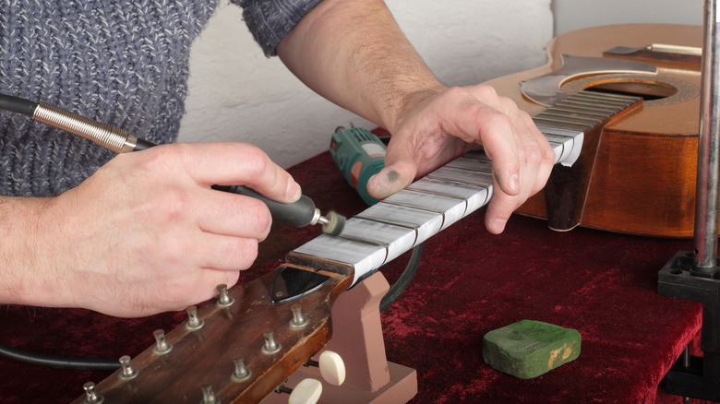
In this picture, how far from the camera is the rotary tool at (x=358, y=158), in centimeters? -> 111.5
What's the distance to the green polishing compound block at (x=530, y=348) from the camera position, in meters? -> 0.809
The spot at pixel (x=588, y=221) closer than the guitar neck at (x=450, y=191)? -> No.
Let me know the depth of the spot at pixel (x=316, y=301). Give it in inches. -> 27.7
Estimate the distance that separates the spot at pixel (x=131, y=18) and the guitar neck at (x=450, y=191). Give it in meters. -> 0.303
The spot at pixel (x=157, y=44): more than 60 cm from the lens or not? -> Yes.
